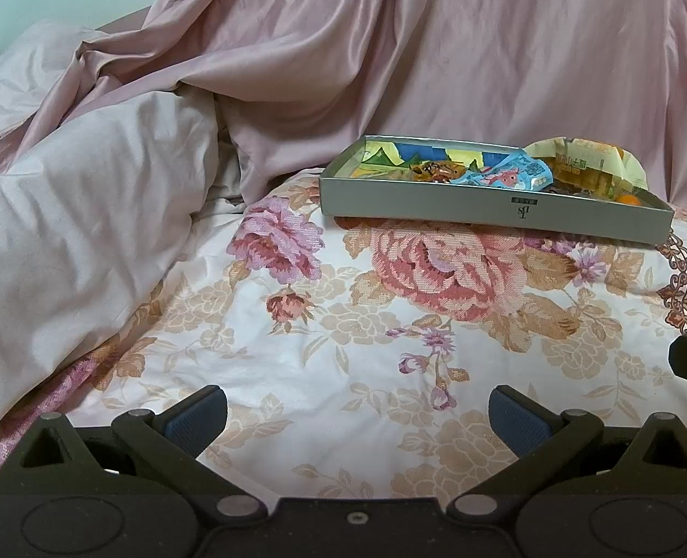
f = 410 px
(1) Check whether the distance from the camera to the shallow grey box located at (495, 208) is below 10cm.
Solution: No
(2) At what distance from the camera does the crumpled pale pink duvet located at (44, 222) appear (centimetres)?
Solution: 23.2cm
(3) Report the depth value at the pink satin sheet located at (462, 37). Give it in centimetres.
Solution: 56.3cm
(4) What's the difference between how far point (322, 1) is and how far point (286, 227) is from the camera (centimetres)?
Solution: 6.3cm
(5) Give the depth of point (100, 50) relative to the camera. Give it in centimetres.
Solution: 40.8cm
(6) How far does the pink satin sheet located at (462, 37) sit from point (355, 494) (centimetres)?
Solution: 66.0cm
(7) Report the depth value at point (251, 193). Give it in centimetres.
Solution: 50.3cm
